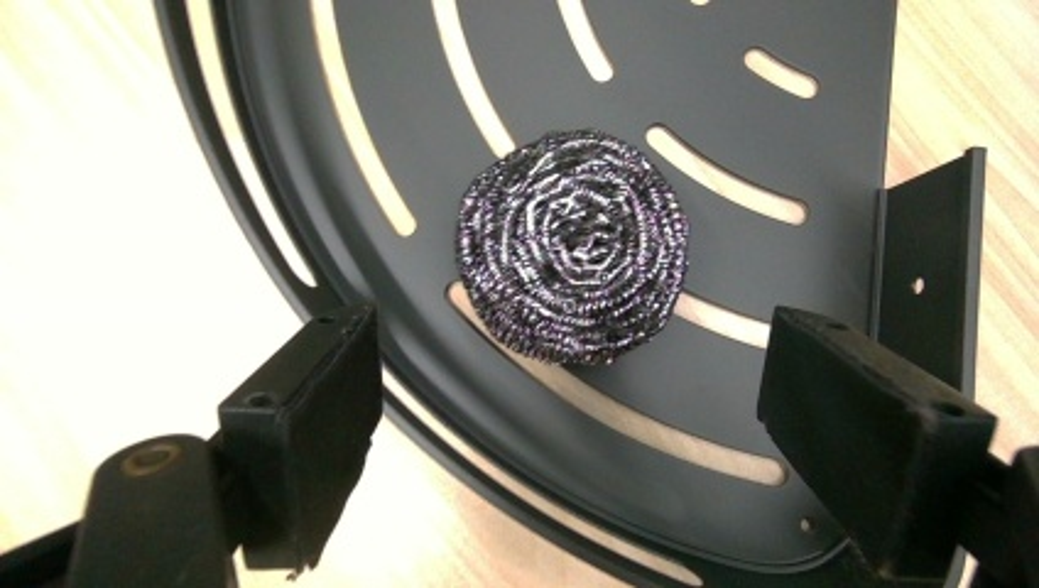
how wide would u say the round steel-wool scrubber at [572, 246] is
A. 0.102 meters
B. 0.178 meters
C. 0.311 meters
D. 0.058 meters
D. 0.058 meters
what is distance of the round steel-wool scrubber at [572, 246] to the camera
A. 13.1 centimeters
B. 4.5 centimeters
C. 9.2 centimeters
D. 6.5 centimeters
A. 13.1 centimeters
